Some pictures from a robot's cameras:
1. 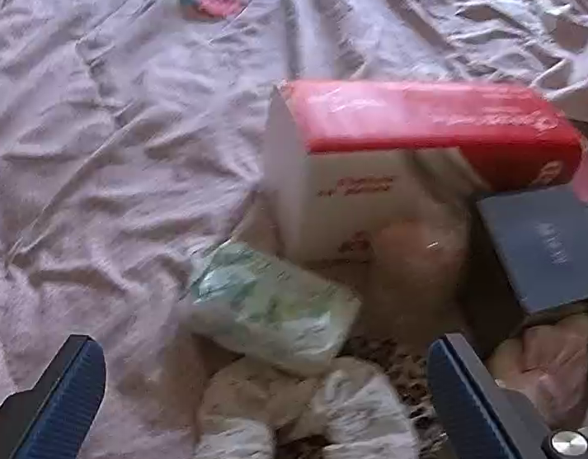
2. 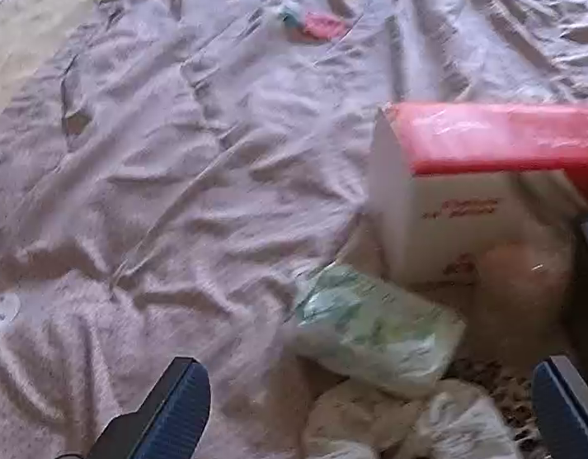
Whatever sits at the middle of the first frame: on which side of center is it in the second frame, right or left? right
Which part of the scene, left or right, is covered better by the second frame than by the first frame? left
